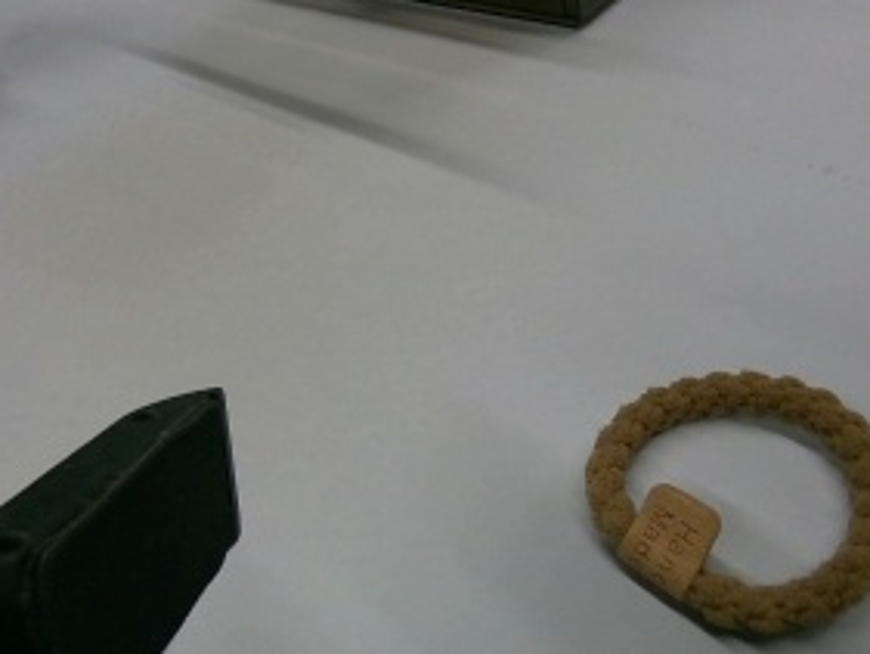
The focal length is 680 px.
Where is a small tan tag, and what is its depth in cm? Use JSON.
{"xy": [673, 531], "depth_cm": 12.3}
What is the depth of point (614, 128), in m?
0.225
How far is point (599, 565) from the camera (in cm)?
13.3
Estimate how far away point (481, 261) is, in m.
0.197
